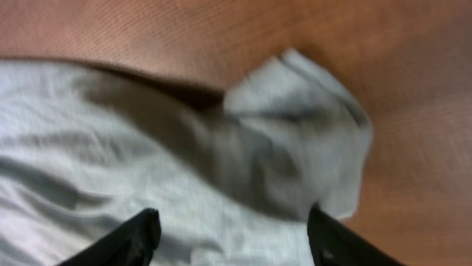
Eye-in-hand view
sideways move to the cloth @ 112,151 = Left 7.6 cm.
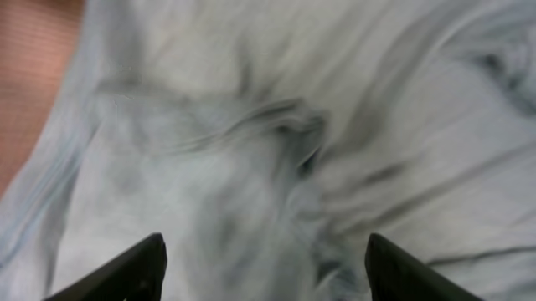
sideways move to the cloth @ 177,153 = Left 5.0 cm.
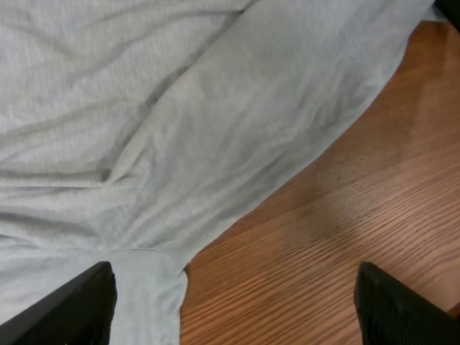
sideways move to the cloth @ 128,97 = Left 7.9 cm.
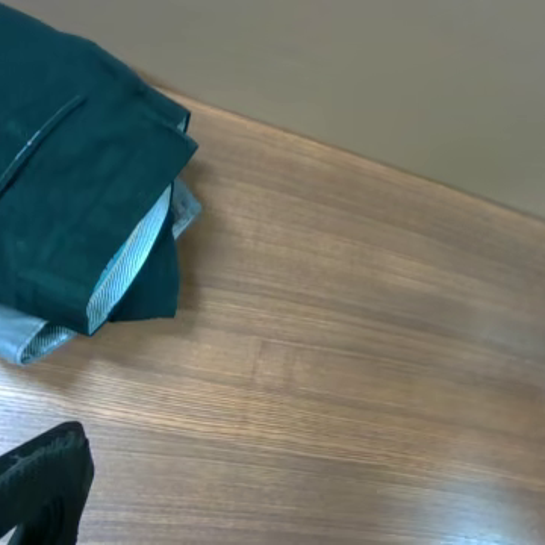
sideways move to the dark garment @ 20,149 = Left 22.9 cm.
